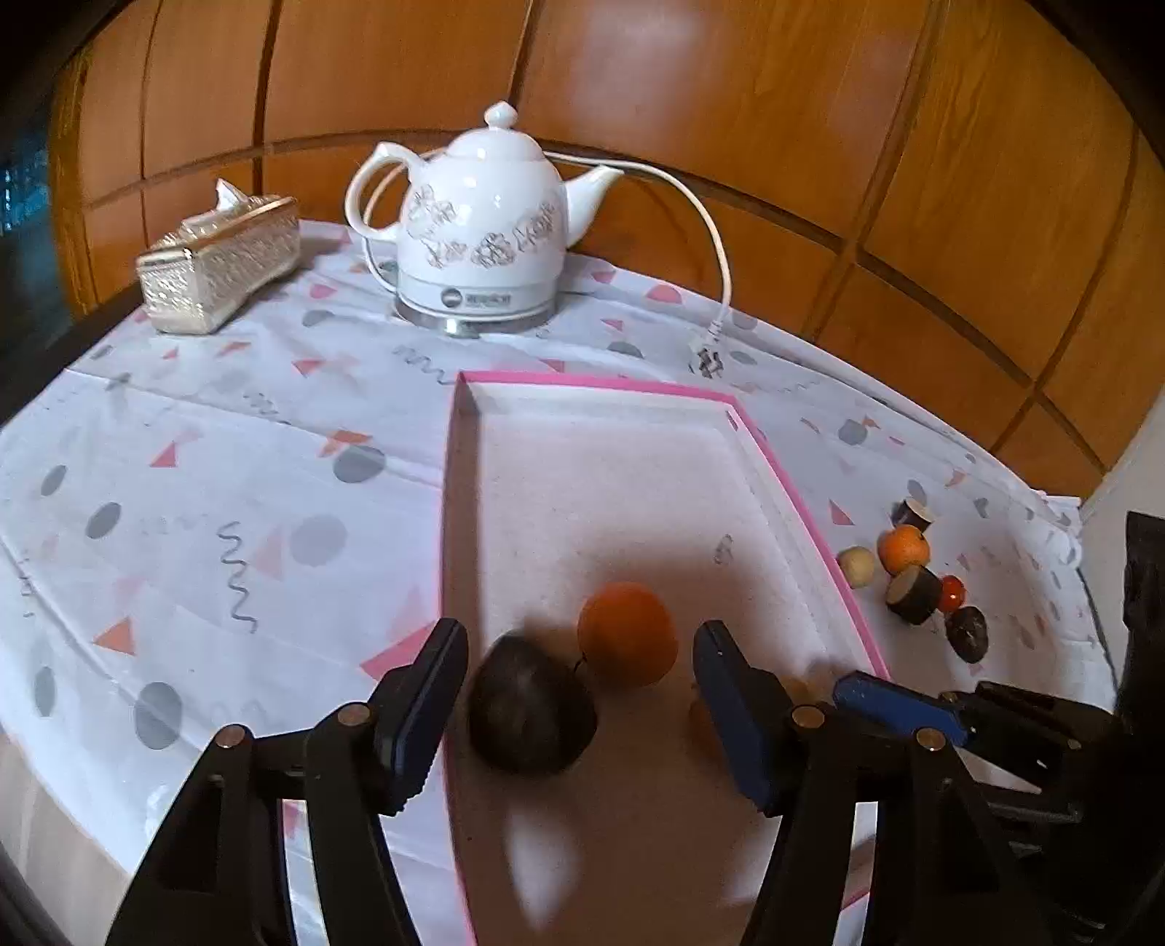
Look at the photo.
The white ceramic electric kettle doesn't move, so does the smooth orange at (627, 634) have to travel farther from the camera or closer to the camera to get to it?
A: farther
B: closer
A
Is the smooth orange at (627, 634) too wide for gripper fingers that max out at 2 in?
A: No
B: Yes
A
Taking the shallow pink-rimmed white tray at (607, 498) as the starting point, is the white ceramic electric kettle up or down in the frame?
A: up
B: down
A
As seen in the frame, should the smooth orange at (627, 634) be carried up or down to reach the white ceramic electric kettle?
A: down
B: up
B
